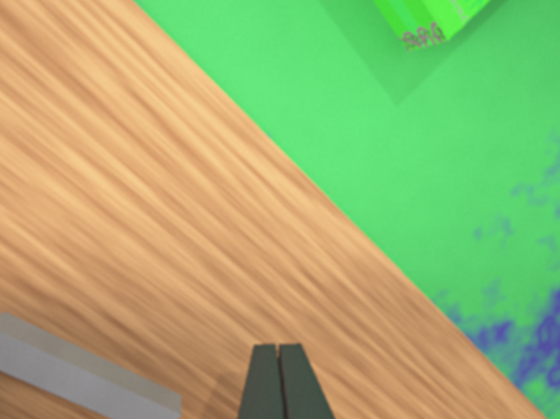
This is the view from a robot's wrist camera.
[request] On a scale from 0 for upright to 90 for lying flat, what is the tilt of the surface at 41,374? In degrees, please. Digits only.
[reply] 90
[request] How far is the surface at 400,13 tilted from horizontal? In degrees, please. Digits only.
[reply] 90
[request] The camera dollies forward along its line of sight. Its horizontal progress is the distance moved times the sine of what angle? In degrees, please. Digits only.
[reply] 20
